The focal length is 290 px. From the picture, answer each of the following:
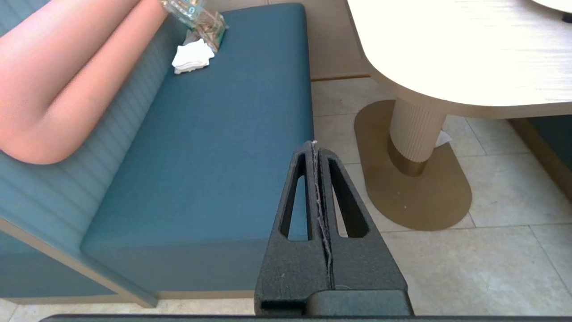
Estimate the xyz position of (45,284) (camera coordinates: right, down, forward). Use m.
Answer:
(-0.683, 0.344, 0.812)

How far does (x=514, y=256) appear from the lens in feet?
3.07

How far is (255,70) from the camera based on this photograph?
966 millimetres

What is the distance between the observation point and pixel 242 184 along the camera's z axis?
0.66m

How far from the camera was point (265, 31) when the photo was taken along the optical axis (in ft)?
3.74

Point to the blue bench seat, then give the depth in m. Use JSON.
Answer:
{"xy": [214, 148], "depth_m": 0.750}

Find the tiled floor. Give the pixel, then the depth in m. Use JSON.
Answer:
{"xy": [500, 223], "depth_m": 1.014}

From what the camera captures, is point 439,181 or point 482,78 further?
point 439,181

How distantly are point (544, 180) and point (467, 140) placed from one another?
12.15 inches

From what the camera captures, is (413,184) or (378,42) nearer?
(378,42)

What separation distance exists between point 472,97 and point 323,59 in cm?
130.7

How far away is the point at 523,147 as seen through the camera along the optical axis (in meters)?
1.22

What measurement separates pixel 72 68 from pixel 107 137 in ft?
0.59

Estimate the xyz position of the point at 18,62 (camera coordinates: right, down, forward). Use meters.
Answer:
(-0.470, -0.176, 0.505)

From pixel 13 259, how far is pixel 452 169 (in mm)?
1411

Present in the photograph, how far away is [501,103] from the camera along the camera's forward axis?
1.120ft

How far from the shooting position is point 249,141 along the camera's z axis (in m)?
0.75

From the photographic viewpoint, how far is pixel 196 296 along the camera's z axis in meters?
0.89

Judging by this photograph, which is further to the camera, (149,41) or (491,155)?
(491,155)
